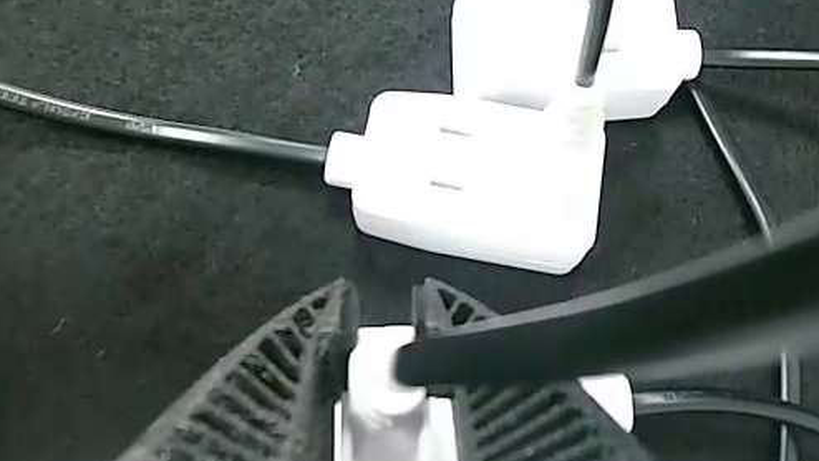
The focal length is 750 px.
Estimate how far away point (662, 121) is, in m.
0.176
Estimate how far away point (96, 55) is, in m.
0.169
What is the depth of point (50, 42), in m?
0.169
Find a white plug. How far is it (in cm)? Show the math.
Pixel: (493, 183)
Edge pixels: (327, 181), (600, 181)
Apparent span = 600 - 327 = 273 px
Real span ≈ 5.7 cm
Depth = focal length × real span / apparent span = 750 × 5.7 / 273 = 15.7 cm
